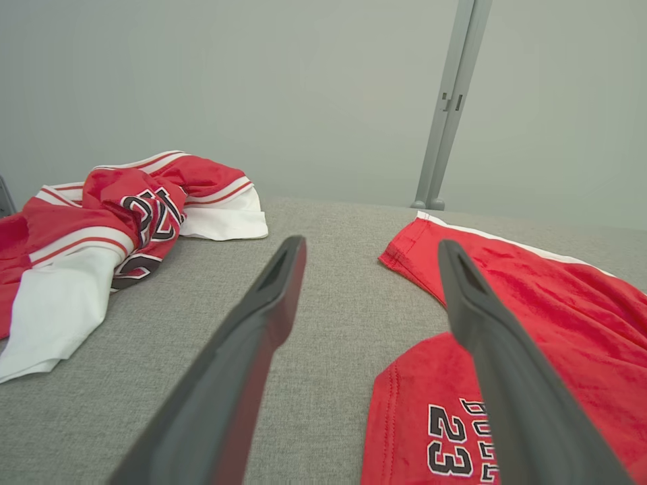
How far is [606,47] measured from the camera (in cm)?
59.8

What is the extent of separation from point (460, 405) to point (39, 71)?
0.86 meters

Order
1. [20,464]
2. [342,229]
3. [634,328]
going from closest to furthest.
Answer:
[20,464]
[634,328]
[342,229]

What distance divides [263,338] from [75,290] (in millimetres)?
242

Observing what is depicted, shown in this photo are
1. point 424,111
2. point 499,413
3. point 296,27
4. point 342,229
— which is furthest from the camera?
point 424,111

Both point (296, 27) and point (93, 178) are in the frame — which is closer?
point (93, 178)

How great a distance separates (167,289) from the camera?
0.29m

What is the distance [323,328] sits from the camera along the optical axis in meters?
0.26

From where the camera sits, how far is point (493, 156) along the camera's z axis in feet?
2.40

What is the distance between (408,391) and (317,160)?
0.60m

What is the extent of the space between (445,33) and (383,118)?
0.20 metres

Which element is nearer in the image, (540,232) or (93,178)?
(93,178)

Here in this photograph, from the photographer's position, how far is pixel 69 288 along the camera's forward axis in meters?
0.25

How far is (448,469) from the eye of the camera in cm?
17.3

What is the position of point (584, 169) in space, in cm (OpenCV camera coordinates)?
(65.7, -18.4, 74.7)

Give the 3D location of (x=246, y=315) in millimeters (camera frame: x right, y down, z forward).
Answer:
(-17, 17, 78)

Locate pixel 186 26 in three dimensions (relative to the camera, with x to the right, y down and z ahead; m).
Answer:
(-0.245, -0.386, 0.594)

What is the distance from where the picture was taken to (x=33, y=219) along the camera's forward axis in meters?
0.29

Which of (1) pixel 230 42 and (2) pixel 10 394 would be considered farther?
(1) pixel 230 42

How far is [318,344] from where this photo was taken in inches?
9.71

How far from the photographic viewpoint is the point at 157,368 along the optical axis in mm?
227

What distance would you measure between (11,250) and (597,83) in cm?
100.2

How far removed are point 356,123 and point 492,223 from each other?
14.48 inches
